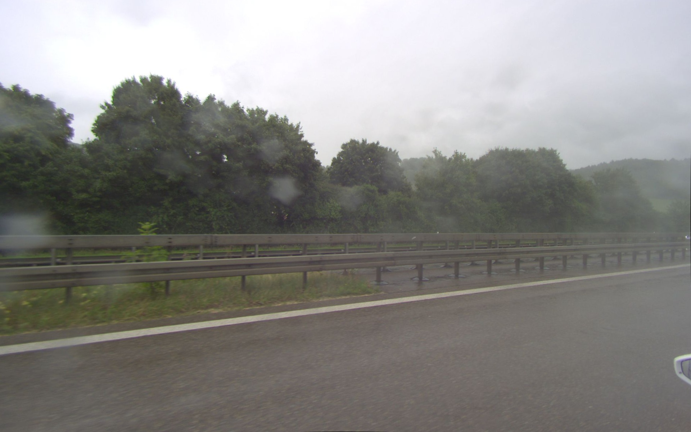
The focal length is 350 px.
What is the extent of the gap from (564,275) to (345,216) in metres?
26.5

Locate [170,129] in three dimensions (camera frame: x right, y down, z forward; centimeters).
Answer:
(-1296, -626, 2587)

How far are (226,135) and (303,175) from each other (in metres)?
7.46

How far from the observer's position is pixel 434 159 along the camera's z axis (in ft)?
145

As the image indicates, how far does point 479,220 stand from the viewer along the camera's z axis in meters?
44.0

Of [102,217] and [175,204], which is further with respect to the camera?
[175,204]

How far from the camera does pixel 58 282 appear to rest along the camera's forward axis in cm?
510

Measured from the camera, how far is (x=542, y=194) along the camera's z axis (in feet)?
155

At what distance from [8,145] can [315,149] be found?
797 inches

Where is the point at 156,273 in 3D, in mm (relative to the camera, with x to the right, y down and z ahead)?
(-3096, 844, 5732)

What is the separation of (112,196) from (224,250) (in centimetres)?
2129

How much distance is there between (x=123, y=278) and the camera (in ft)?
18.2

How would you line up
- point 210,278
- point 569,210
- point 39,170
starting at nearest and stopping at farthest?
point 210,278, point 39,170, point 569,210

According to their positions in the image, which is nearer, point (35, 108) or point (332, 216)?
point (35, 108)

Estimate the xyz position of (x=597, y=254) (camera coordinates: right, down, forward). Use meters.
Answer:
(9.71, 1.33, 13.82)

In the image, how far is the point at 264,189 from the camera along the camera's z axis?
2950 cm

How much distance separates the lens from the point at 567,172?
165ft

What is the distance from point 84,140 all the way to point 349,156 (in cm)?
2620

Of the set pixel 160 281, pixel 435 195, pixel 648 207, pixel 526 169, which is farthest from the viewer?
pixel 648 207

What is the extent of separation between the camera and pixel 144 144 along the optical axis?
82.3ft

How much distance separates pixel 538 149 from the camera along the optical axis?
172 feet

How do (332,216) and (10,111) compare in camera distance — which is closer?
(10,111)

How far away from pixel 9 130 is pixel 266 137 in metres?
16.2
